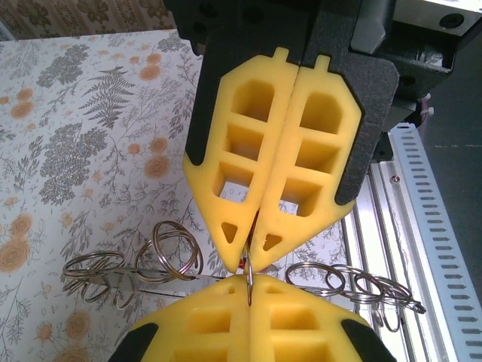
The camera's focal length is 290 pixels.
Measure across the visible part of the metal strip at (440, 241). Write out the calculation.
Physical size ≈ 4.2 cm
Opposite edges: (423, 248), (455, 236)
Size in the image = √((455 − 423)² + (248 − 236)²) = 34 px
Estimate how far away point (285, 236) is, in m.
0.084
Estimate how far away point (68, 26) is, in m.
0.683
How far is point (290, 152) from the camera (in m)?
0.081
